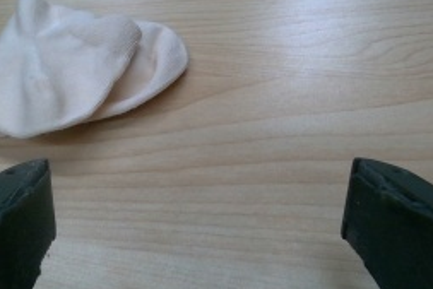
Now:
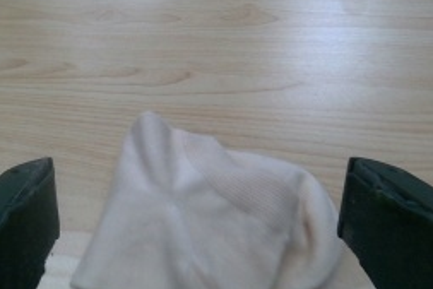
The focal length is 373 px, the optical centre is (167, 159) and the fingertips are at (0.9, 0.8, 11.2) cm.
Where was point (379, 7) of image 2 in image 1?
out of view
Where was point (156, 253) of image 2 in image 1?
[14, 79]
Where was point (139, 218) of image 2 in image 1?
[6, 58]
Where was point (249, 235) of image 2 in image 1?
[95, 61]
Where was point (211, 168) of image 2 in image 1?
[74, 22]
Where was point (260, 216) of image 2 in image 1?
[105, 45]
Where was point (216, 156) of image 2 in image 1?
[84, 17]
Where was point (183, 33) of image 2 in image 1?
out of view
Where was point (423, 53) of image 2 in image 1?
out of view
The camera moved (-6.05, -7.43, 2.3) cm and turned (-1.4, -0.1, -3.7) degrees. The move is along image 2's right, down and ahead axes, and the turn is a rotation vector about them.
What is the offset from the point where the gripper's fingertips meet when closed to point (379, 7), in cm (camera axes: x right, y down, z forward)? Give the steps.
Match in image 1: out of view, so can't triangulate
Depth: about 23.4 cm
Right of the camera: about 13.4 cm
Down from the camera: about -9.7 cm
Offset = (right, down, depth) - fingertips = (13.4, -9.7, 23.4) - (0.9, 0.8, 11.2) = (12.5, -10.5, 12.2) cm
Between the fingers? no
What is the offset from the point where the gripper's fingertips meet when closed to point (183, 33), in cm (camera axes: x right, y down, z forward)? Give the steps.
Match in image 1: out of view, so can't triangulate
Depth: about 24.9 cm
Right of the camera = (x - centre x) * depth / focal length = (183 - 167) * 24.9 / 373 = 1.1 cm
Down from the camera = (y - centre y) * depth / focal length = (33 - 159) * 24.9 / 373 = -8.4 cm
Offset = (right, down, depth) - fingertips = (1.1, -8.4, 24.9) - (0.9, 0.8, 11.2) = (0.2, -9.2, 13.7) cm
Between the fingers? no
